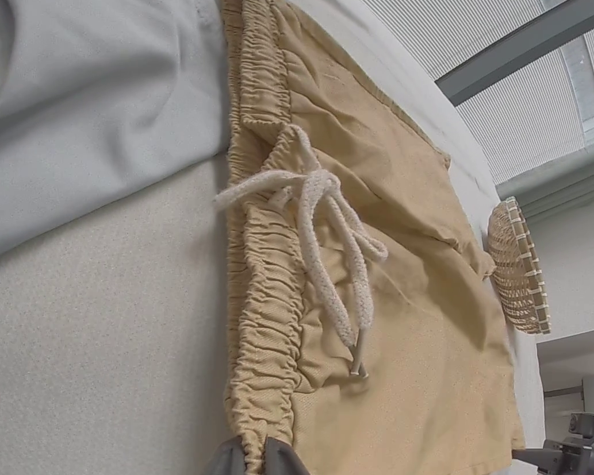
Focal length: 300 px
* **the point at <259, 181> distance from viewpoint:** 123 millimetres
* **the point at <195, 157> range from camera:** 141 millimetres
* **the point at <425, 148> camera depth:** 413 millimetres
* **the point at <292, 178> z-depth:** 125 millimetres
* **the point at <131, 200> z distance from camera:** 115 millimetres
